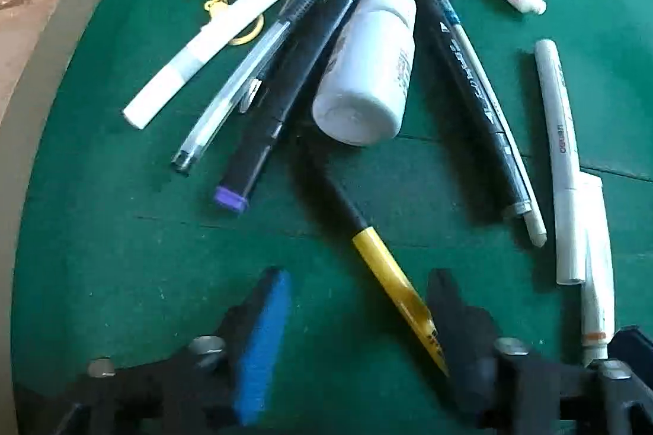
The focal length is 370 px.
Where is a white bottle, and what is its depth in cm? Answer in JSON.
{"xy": [367, 71], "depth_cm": 13.0}
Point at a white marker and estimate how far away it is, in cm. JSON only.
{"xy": [557, 154], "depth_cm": 16.3}
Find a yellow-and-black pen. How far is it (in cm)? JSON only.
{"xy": [391, 278], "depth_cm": 13.2}
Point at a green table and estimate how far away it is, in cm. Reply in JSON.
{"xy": [124, 266], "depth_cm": 12.1}
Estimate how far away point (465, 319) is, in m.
0.088
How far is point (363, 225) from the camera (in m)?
0.139
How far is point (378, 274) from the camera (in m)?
0.133
